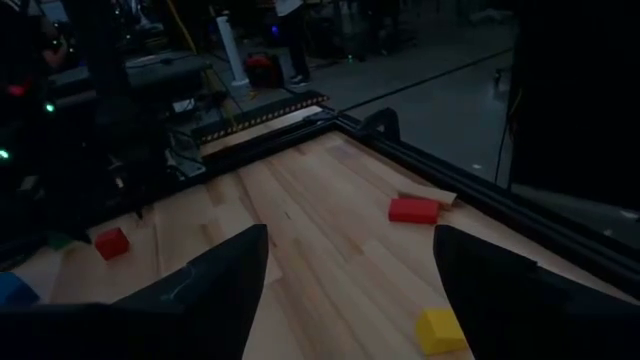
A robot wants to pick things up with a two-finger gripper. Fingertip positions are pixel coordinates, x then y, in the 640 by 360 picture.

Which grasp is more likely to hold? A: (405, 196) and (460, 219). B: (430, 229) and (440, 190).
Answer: B

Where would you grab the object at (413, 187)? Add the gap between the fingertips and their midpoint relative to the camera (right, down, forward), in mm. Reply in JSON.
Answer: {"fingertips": [[385, 203], [448, 217]], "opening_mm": 86, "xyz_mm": [124, 38, 433]}

